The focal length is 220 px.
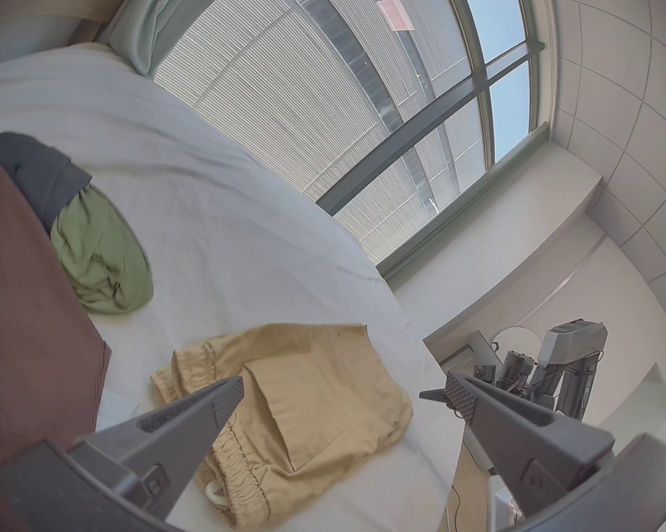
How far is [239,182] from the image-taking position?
60.6 centimetres

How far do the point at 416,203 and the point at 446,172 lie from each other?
413 mm

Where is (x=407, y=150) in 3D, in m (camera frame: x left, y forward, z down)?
(-0.508, 1.348, -0.801)

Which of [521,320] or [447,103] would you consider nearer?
[447,103]

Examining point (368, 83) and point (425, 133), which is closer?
point (368, 83)

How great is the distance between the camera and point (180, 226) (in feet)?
0.97

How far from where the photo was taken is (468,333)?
218.5cm

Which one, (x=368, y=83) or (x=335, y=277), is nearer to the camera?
(x=335, y=277)

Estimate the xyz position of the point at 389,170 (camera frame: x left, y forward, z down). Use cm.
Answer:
(-41.5, 151.0, -71.1)

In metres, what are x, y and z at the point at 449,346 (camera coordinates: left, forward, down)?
(-1.356, 2.246, 0.947)

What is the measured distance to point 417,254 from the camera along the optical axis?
2.12 metres

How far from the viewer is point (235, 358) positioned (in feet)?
0.62

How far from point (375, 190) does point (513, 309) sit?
2108 mm

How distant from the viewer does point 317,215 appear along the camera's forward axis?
1.16 meters

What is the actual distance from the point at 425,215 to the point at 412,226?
7.16 inches

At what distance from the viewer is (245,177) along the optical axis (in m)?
0.67

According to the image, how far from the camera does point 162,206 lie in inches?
11.25

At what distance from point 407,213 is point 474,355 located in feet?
5.74

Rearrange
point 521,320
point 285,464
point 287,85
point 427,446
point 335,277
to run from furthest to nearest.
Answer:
point 521,320 → point 287,85 → point 335,277 → point 427,446 → point 285,464

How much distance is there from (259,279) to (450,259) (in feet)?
6.68

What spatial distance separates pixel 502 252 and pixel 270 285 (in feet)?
7.06

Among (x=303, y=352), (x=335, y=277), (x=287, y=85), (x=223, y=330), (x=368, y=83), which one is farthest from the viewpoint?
(x=368, y=83)

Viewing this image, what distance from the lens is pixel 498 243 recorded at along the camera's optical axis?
5.692 feet
